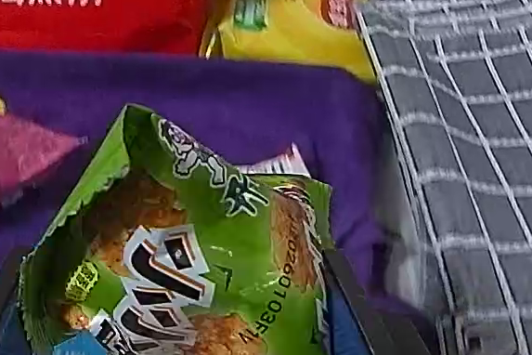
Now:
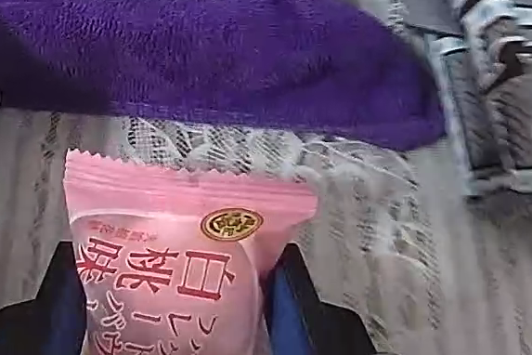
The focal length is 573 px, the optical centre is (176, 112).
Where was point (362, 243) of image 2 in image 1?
out of view
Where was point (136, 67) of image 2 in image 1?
hidden
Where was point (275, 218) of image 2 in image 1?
out of view
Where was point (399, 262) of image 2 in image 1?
out of view
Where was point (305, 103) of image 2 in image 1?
out of view
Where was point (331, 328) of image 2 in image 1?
on the gripper
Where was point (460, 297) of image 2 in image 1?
out of view
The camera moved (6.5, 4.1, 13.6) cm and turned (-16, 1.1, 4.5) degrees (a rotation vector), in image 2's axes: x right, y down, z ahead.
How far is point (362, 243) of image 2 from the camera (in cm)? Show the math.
Same point in image 1: out of view, so can't triangulate
Estimated depth: about 13.6 cm
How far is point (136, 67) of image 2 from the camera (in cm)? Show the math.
Same point in image 1: hidden, so can't triangulate
Estimated depth: about 14.8 cm
